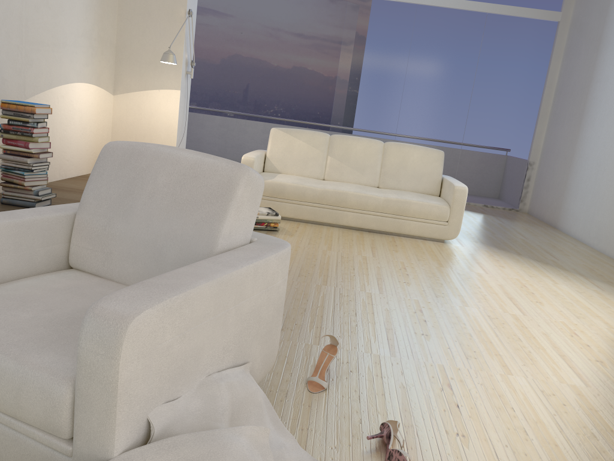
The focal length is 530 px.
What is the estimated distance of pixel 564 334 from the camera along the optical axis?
3048mm

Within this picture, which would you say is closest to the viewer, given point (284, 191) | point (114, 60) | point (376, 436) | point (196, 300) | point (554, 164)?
point (196, 300)

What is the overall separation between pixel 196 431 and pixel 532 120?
7679 mm

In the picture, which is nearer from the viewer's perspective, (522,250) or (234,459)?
(234,459)

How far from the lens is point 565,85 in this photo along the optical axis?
729cm

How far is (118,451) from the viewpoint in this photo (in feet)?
3.92

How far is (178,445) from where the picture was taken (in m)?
1.24

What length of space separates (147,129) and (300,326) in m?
3.75

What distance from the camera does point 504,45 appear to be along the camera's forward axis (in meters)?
7.63

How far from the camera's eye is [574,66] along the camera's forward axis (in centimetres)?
710

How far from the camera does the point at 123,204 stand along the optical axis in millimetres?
1840

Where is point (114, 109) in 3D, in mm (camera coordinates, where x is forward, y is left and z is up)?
(5620, 2038, 1277)

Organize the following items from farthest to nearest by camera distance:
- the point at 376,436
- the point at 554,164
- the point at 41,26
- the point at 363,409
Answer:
the point at 554,164 → the point at 41,26 → the point at 363,409 → the point at 376,436

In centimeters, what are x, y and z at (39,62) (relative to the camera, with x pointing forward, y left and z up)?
(420, 211, 132)

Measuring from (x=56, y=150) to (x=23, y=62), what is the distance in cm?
86

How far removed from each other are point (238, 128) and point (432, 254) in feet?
18.2

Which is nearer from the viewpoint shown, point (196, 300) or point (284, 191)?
point (196, 300)

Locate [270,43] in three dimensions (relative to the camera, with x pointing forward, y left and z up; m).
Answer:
(13.03, 0.89, 4.58)

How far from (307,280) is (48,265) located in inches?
70.2

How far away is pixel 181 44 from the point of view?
543cm

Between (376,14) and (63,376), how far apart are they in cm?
746

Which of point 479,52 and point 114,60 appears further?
point 479,52

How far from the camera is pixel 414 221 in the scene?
5.06 metres
